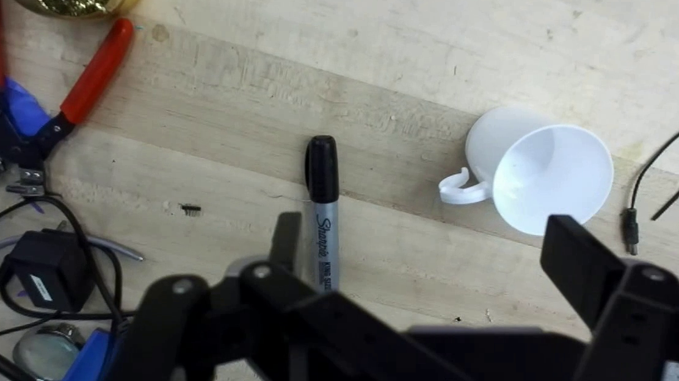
Let me know the depth of the marker at (322, 147). I need it in cm. approximately 33.0 cm
Does the black adapter at (46, 260) measure less than 10 cm from side to side? yes
Compute the depth of the black adapter at (46, 260) in camera coordinates. I need it in cm. approximately 33.2 cm
